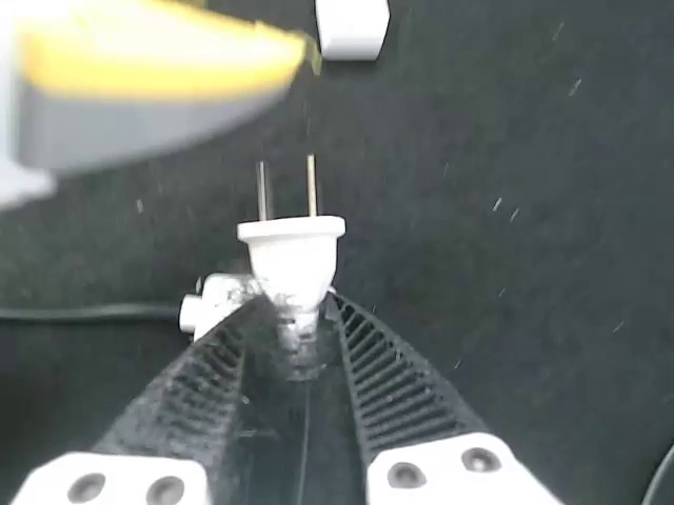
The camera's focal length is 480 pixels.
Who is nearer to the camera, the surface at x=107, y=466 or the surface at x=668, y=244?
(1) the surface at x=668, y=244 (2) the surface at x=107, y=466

(2) the surface at x=107, y=466

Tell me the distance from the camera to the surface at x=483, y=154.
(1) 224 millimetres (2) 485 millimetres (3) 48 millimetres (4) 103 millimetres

(1) 224 millimetres

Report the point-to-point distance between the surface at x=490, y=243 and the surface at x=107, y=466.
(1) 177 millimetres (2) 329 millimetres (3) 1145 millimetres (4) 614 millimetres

(1) 177 millimetres

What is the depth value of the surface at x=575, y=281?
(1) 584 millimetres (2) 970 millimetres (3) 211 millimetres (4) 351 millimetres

(3) 211 millimetres

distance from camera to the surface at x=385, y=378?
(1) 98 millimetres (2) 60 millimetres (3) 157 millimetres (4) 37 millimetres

(1) 98 millimetres

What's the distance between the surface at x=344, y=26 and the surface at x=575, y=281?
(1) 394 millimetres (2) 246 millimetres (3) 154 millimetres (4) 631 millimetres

(3) 154 millimetres

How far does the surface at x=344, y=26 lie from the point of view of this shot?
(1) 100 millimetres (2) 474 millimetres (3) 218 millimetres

(3) 218 millimetres

